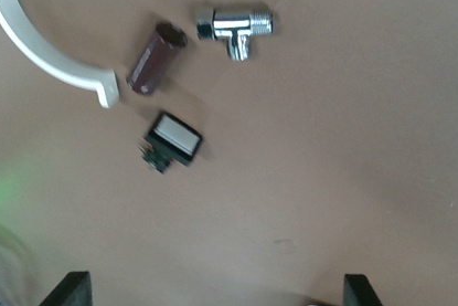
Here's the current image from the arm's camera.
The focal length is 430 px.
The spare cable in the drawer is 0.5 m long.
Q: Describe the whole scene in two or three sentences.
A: A few small objects lie on a plain beige surface: a chrome T-shaped fitting, a dark reddish-brown cylinder, and a small electronic module with a pale rectangular face. Part of a curved white object enters at the upper left. Two dark gripper tips show at the bottom edge.
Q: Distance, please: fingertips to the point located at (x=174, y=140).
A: 24.7 centimetres
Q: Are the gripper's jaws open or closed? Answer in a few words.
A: Open, spread apart
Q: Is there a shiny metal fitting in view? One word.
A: Yes
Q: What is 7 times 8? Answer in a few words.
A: 56
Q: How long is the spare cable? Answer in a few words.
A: 0.5 m
